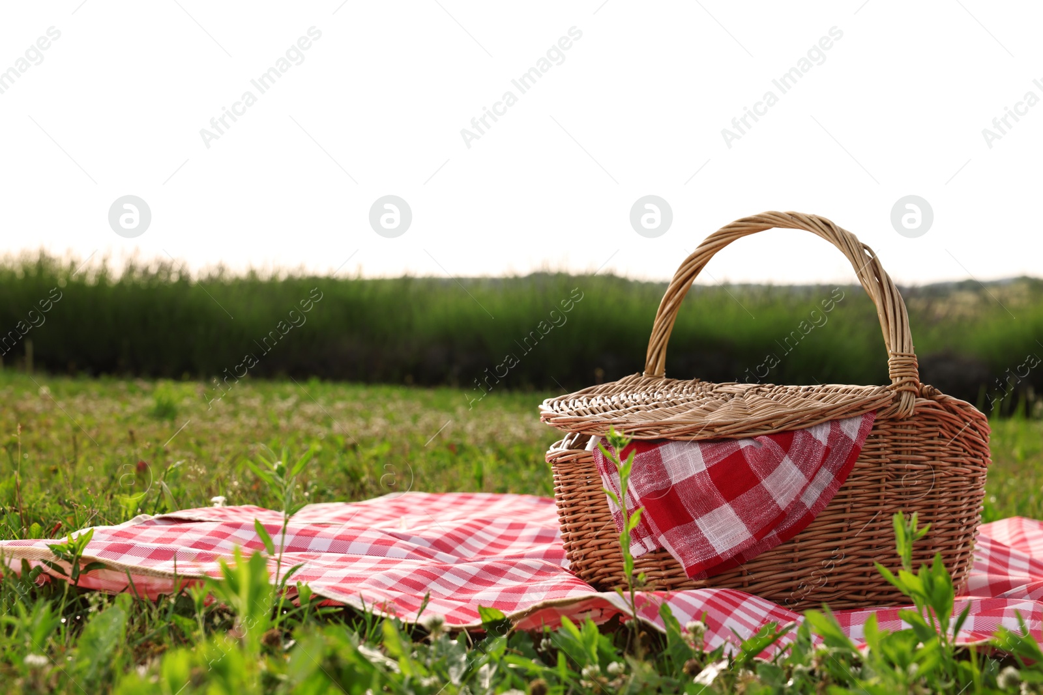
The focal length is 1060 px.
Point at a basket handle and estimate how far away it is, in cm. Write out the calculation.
Pixel: (864, 273)
Edges: (678, 269), (907, 319)
Size in pixels = sqrt((907 - 678)^2 + (319 - 269)^2) = 234 px
Physical size: about 20.3 cm
Distance from the camera = focal length * physical size / size in pixels = 1060 * 20.3 / 234 = 92.0 cm
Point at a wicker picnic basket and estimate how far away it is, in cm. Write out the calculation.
Pixel: (860, 512)
Edges: (540, 416), (985, 466)
Size in pixels = sqrt((985 - 540)^2 + (466 - 416)^2) = 448 px
Physical size: about 38.0 cm
Distance from the camera = focal length * physical size / size in pixels = 1060 * 38.0 / 448 = 89.9 cm
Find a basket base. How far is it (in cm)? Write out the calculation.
Pixel: (834, 537)
Edges: (566, 549), (982, 493)
Size in pixels = sqrt((982 - 566)^2 + (549 - 493)^2) = 420 px
Physical size: about 35.5 cm
Distance from the camera = focal length * physical size / size in pixels = 1060 * 35.5 / 420 = 89.6 cm
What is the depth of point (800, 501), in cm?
86.9
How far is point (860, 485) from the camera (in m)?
0.884
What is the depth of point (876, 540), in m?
0.883
